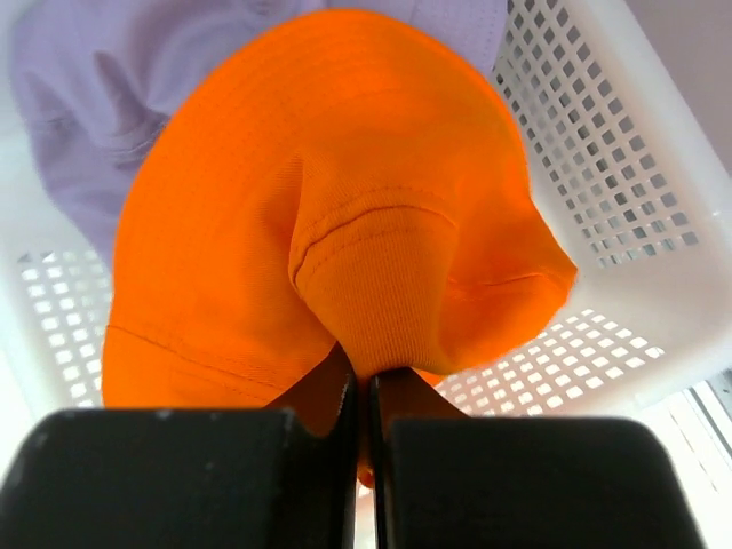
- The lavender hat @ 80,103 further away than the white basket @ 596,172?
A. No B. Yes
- A
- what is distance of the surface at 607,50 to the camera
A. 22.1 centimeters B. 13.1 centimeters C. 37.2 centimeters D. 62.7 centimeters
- A
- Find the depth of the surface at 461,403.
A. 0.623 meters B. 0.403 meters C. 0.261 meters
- C
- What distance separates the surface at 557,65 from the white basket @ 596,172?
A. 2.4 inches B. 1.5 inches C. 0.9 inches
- A
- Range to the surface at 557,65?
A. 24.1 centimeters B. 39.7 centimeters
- A
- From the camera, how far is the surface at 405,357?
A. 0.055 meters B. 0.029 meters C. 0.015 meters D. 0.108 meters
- D
